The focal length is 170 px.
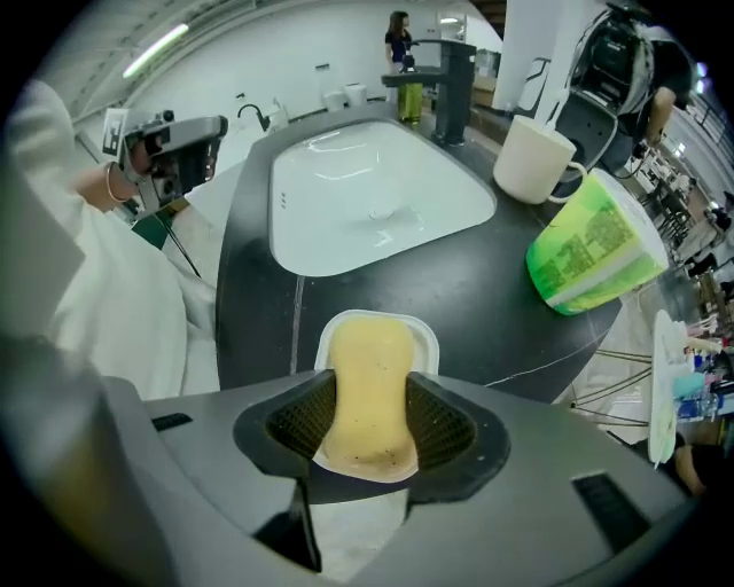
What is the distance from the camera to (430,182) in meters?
0.230

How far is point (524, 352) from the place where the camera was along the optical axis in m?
0.123

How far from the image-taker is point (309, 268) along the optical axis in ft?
0.587

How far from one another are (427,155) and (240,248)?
35.1 centimetres

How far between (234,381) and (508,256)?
32.0 centimetres

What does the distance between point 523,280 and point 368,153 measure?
33.6 cm

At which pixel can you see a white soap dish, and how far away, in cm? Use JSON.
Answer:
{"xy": [427, 338], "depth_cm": 13.8}

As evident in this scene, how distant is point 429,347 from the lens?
13.5 cm

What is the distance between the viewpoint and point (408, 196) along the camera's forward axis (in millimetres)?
220

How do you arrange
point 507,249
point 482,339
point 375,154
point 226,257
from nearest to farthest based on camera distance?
1. point 482,339
2. point 507,249
3. point 226,257
4. point 375,154

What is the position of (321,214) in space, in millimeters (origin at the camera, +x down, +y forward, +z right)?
(-97, 217, -63)

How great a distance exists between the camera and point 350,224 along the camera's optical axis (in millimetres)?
205

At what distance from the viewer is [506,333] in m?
0.133

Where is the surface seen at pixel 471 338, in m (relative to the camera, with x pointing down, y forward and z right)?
(0.045, 0.135, 0.090)

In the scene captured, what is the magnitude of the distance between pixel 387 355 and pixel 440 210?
19.2cm

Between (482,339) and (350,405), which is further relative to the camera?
(482,339)

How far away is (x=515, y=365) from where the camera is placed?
120 mm

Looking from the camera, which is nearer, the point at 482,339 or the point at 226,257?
the point at 482,339

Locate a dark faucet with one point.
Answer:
(449, 71)
